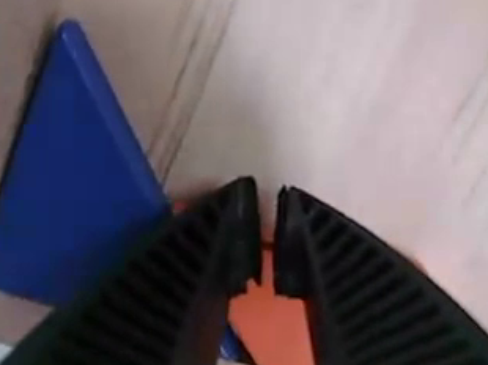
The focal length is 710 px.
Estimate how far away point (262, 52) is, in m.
0.128
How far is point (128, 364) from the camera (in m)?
0.090
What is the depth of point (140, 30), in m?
0.126
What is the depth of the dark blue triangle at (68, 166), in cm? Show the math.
Physical size ≈ 2.7 cm
Edge pixels: (12, 149), (163, 197)
Apparent size = √((163 − 12)² + (197 − 149)²) = 158 px
Distance = focal length × physical size ÷ apparent size = 710 × 2.7 ÷ 158 = 12.1 cm
